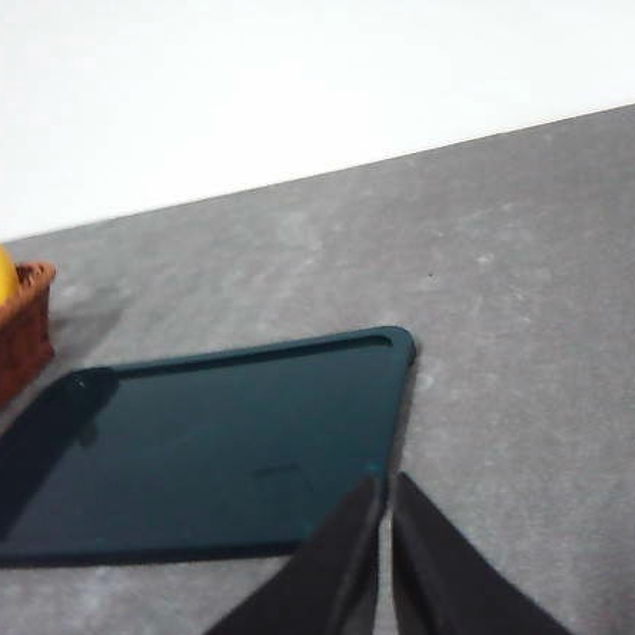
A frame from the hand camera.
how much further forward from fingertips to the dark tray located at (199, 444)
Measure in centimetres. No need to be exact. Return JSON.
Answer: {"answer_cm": 21}
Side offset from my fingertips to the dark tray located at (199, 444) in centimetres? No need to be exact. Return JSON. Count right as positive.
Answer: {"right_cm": -10}
